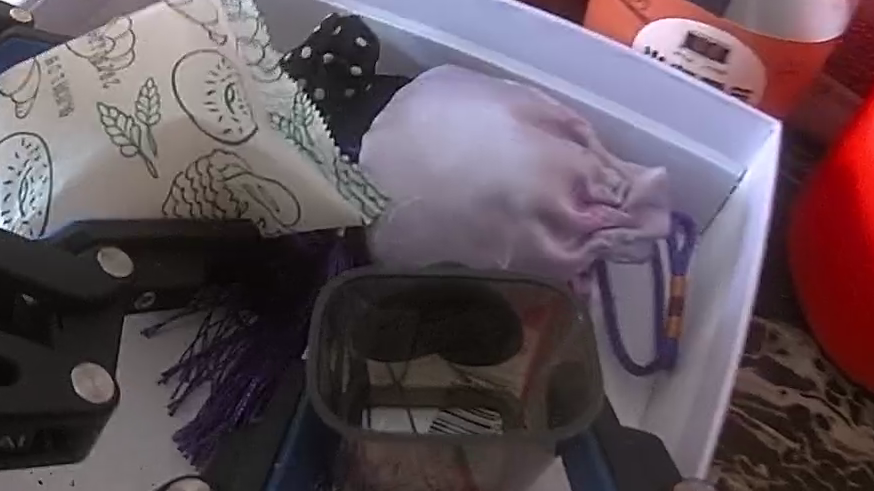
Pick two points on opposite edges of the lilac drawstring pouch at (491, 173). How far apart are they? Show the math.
Real span ≈ 7.5 cm
Endpoints: (358, 161), (667, 191)
Span in pixels = sqrt((667 - 358)^2 + (191 - 161)^2) = 310 px
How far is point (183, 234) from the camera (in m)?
0.114
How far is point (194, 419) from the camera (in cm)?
14.8
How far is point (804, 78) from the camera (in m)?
0.157
